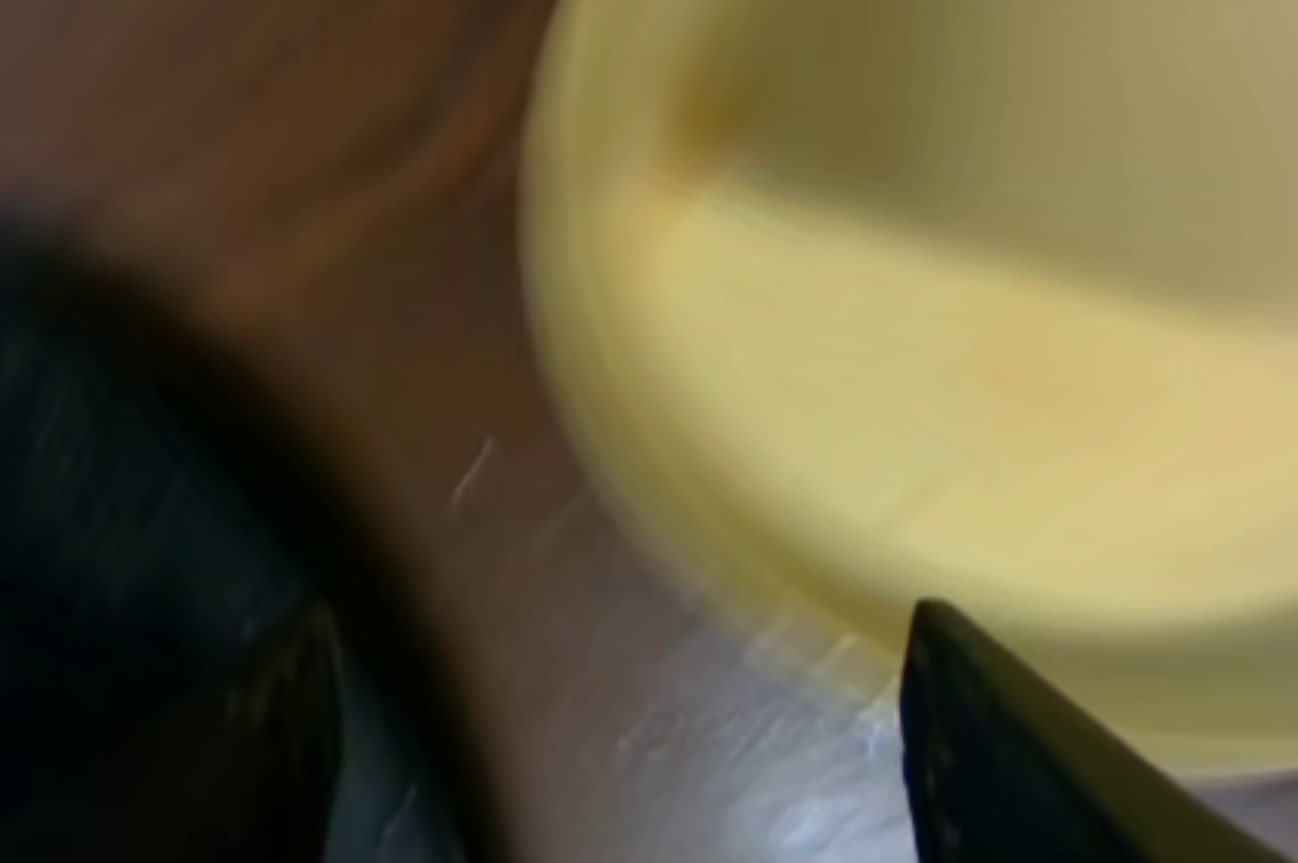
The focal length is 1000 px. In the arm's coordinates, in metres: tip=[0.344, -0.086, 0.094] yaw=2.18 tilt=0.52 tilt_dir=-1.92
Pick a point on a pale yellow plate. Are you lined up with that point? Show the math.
Pale yellow plate: pixel (1109, 237)
Going straight down, the gripper lands at: (775, 504)
Error right in the image ≈ 0.057 m
Error up in the image ≈ 0.050 m
Image right, in the arm's axes = (cos(yaw), sin(yaw)) = (cos(2.18), sin(2.18)) = (-0.572, 0.820)
Image up, in the arm's axes = (-sin(yaw), cos(yaw)) = (-0.820, -0.572)
Move = error right · image right + error up · image up = 0.057 · (-0.572, 0.820) + 0.050 · (-0.820, -0.572) = (-0.074, 0.018) m
Goal = tip + move = (0.344, -0.086) + (-0.074, 0.018) = (0.270, -0.068) m
Distance to move = √((-0.074)² + 0.018²) = 0.076 m
Lined up (within 0.02 m)? 0.076 ≥ 0.02, so no
